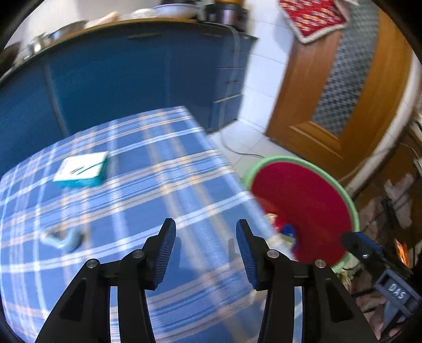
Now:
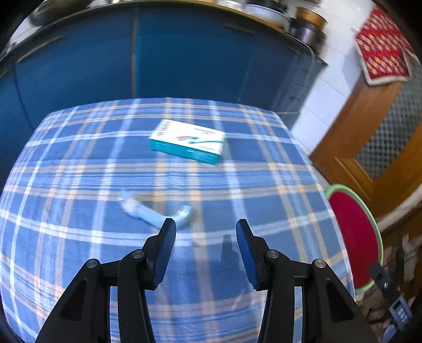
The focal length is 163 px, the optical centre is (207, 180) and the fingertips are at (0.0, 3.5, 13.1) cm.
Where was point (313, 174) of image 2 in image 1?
[216, 157]
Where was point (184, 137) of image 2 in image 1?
[74, 170]
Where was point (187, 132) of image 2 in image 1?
[77, 165]
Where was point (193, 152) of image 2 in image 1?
[81, 181]
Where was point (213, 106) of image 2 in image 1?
[113, 126]
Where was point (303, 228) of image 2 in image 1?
[196, 225]
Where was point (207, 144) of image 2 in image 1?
[90, 170]
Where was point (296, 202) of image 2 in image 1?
[185, 198]
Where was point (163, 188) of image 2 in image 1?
[66, 218]
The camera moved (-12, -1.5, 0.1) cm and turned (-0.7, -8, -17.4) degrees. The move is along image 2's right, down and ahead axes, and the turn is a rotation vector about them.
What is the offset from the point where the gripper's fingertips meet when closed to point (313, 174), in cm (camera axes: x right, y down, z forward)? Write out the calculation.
Same point in image 1: (216, 157)
Lens distortion: too large to triangulate
Depth ≈ 23.1 cm
Right of the camera ≈ 17.8 cm
Down from the camera ≈ -1.0 cm
Offset = (right, down, depth) - fingertips = (17.8, -1.0, 23.1) - (0.0, 3.5, 13.1) = (17.8, -4.5, 10.0) cm
Between the fingers? no
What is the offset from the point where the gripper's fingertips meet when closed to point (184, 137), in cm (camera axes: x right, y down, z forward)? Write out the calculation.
Same point in image 1: (74, 170)
Lens distortion: too large to triangulate
Depth ≈ 19.5 cm
Right of the camera ≈ -2.8 cm
Down from the camera ≈ -5.3 cm
Offset = (right, down, depth) - fingertips = (-2.8, -5.3, 19.5) - (0.0, 3.5, 13.1) = (-2.8, -8.8, 6.4) cm
Between the fingers? no
